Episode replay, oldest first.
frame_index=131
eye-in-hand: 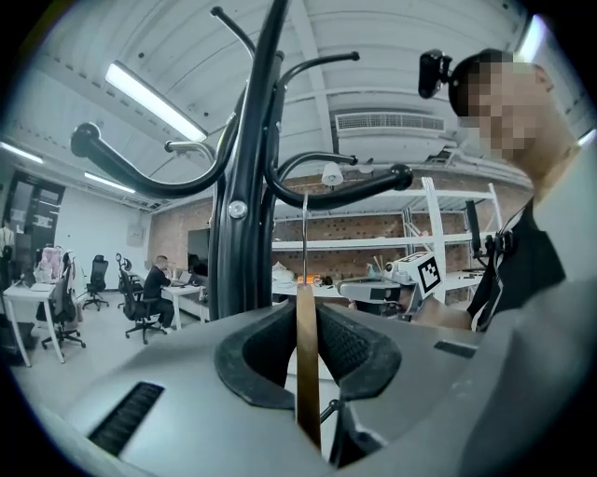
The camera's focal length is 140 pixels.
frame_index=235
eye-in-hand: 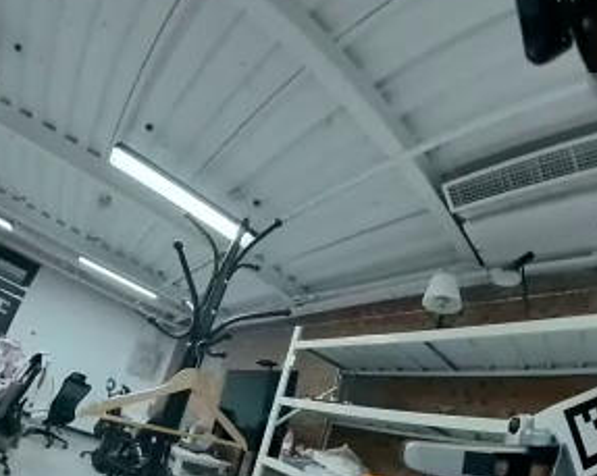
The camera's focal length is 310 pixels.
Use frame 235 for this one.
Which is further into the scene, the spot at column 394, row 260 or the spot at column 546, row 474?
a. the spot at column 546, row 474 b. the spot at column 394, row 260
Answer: b
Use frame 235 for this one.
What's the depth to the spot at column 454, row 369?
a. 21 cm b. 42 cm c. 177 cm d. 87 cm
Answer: c
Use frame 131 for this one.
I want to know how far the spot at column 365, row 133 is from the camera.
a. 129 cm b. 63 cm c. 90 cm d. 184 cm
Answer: a
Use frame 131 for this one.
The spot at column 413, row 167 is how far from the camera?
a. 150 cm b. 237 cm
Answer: a
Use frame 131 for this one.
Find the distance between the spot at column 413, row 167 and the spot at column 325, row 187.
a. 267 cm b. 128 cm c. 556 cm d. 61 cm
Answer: b
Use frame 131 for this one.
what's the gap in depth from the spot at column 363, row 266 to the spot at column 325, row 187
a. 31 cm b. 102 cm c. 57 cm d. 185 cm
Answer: a
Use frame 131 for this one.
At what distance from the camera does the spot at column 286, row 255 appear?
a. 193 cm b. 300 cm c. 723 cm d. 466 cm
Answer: a
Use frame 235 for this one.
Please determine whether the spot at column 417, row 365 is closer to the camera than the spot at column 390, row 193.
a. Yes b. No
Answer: a
